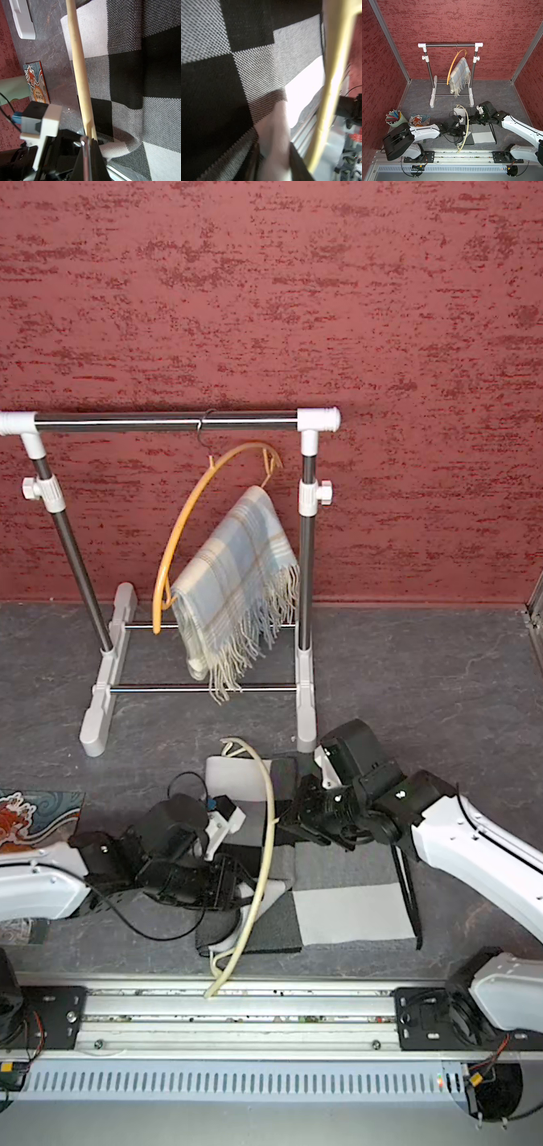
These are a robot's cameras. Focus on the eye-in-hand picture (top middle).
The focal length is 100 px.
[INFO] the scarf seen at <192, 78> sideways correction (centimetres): left by 5
